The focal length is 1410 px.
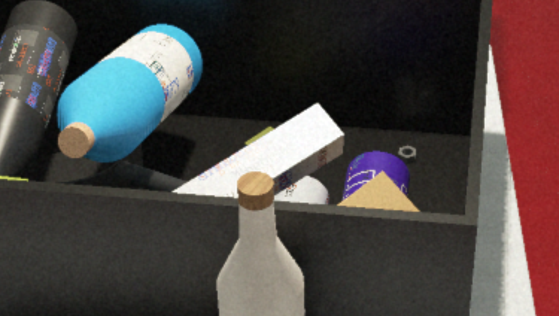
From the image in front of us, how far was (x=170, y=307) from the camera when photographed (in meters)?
1.354

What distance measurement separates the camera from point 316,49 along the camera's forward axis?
1614 mm

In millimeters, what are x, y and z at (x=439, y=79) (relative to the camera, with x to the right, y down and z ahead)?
(182, -89, 1615)

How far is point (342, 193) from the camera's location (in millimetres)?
1590

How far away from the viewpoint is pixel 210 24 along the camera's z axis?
1613mm

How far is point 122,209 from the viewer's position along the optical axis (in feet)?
4.194

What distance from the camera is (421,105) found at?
1.642 meters

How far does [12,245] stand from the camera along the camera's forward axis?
1.330 meters

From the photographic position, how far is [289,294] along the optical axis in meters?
1.207

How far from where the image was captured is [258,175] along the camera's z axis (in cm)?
116.3
